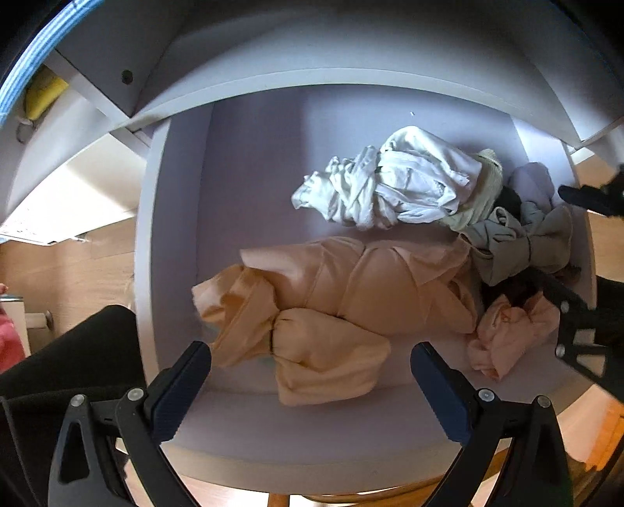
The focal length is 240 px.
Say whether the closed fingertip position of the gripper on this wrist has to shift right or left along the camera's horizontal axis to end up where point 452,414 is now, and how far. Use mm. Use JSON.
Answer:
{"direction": "right", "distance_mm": 50}

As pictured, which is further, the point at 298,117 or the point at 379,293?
the point at 298,117

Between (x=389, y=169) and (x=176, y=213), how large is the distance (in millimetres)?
190

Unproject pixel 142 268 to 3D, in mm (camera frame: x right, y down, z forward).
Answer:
(-138, 0, 163)

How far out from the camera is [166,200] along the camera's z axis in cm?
18.2

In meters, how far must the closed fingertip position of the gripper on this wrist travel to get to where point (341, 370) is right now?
0.054

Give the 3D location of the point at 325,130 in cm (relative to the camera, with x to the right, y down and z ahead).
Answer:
(1.7, -14.7, 22.4)

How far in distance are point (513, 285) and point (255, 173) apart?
289 millimetres

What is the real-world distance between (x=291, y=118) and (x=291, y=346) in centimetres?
23.1

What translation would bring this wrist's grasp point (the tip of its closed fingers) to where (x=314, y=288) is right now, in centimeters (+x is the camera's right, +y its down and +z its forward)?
(0.4, -2.2, 3.3)

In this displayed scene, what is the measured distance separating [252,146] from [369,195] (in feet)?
0.486

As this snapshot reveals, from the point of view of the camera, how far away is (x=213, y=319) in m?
0.169

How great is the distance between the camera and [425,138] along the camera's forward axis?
148mm

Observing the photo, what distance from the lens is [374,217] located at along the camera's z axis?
0.187 metres

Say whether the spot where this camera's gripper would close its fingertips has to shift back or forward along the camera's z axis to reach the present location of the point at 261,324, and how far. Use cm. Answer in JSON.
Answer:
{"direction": "forward", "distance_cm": 3.1}

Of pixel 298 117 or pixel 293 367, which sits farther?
pixel 298 117

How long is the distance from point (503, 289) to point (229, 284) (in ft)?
0.817

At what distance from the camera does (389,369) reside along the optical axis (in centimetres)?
20.9

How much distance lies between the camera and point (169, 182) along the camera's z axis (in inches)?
7.22

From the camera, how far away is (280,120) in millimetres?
230

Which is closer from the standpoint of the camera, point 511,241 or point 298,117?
point 511,241

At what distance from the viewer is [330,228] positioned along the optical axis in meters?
0.219

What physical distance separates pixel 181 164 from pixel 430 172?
22.2 centimetres

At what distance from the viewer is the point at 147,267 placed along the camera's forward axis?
16.3cm

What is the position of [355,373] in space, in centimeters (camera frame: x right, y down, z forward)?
(3.3, 7.6, 16.1)
